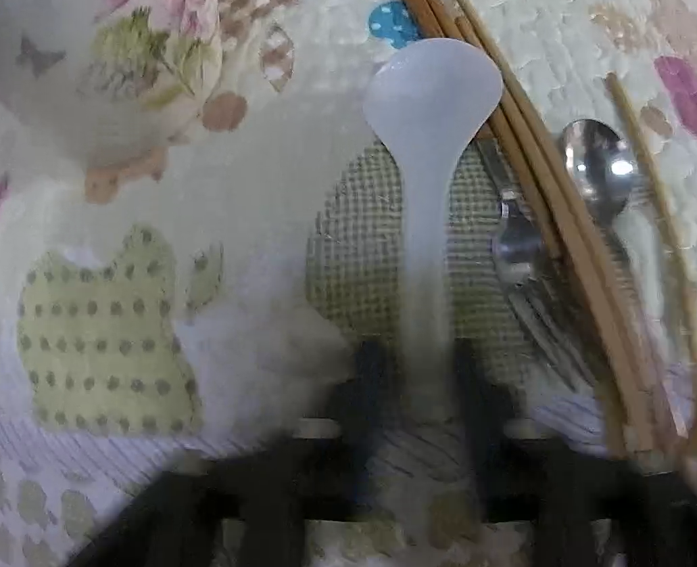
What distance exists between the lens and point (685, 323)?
0.125 meters

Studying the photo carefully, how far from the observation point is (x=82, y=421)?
4.70 inches

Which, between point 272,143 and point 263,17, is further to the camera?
point 263,17

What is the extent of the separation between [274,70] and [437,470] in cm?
16.4

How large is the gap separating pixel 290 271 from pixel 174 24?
0.298 ft

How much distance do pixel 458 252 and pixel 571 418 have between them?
68mm

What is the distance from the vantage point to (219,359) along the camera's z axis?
0.126 m

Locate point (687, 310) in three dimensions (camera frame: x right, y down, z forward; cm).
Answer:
(13.2, 1.3, 12.5)

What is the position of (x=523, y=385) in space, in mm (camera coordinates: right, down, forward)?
(55, 33, 122)

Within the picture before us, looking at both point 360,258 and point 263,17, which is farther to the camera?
point 263,17

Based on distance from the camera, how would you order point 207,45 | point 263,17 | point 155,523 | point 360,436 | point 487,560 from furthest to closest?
point 263,17 → point 207,45 → point 487,560 → point 360,436 → point 155,523

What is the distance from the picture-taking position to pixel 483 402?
87 millimetres

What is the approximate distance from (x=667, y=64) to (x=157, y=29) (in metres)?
0.264

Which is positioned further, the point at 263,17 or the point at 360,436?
the point at 263,17

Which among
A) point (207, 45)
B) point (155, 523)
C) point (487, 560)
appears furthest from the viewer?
point (207, 45)

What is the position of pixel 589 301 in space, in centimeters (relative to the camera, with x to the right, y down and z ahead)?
(7.8, 0.7, 12.1)

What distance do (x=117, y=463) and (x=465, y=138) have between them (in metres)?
0.170

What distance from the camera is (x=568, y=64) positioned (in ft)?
0.538

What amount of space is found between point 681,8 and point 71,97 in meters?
0.386

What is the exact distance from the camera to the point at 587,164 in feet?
0.432

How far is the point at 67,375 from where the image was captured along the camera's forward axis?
12.4 cm

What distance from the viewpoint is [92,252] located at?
0.449 feet

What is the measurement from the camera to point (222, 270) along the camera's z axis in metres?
0.134
